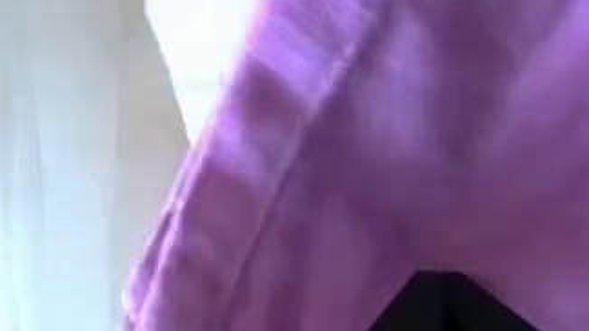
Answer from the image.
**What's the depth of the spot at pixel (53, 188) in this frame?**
13.4 centimetres

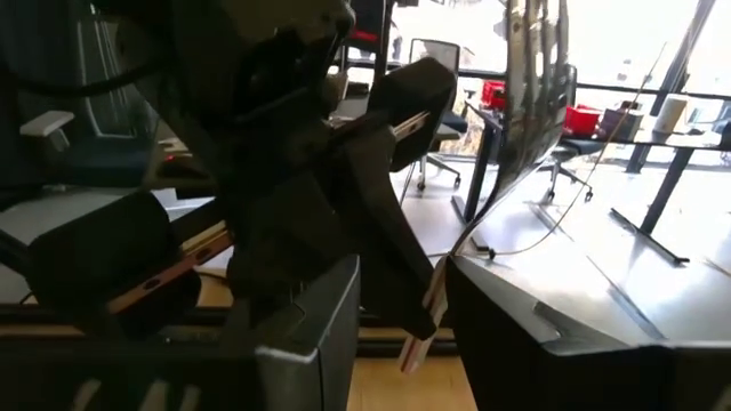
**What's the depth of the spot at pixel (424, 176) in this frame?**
342.9 centimetres

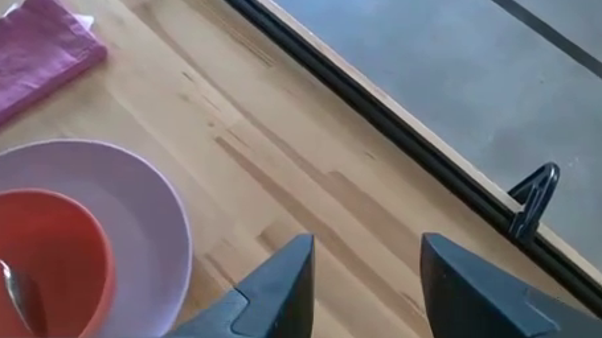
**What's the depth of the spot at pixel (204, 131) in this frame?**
48.7 centimetres

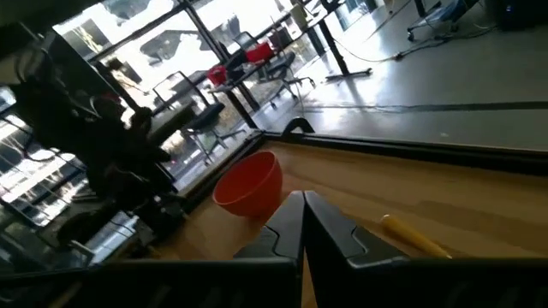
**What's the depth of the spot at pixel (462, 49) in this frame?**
245.8 centimetres

